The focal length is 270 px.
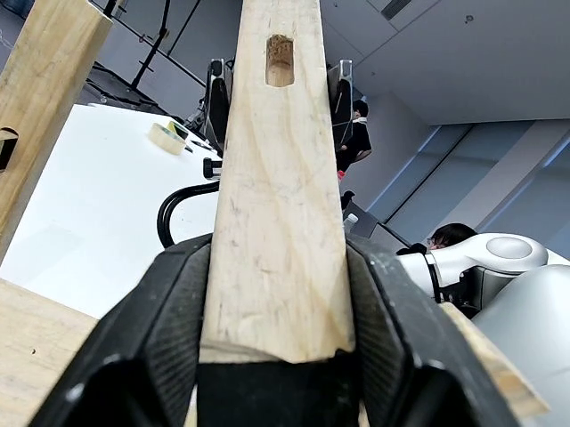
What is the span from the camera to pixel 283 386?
6.5 centimetres

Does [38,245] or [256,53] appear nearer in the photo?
[256,53]

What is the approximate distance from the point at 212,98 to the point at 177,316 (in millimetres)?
98

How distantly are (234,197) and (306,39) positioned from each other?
3.31 inches

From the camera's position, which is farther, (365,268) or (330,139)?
(330,139)

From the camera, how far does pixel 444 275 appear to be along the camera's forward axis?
0.979ft

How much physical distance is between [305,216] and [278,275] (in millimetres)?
22

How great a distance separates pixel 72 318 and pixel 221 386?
0.916 ft

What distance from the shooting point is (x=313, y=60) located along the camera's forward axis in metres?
0.11

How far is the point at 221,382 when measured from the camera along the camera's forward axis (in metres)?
0.07

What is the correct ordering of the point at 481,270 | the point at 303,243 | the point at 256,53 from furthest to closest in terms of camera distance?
the point at 481,270
the point at 256,53
the point at 303,243

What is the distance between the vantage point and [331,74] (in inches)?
4.43

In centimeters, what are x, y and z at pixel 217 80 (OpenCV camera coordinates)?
(-2.9, -6.4, 11.6)

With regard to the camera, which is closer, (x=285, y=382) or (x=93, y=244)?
(x=285, y=382)

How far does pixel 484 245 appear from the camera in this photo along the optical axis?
0.30m

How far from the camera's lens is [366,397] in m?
0.07

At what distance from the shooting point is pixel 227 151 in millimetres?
96

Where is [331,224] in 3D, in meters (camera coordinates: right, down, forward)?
(0.014, -0.001, 0.085)

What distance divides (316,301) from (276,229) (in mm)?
25

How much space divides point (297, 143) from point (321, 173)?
0.59 inches

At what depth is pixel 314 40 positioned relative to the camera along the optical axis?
0.395 ft

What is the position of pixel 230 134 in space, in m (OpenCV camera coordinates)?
(-0.021, -0.034, 0.099)

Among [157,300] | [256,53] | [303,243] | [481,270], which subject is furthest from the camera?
[481,270]
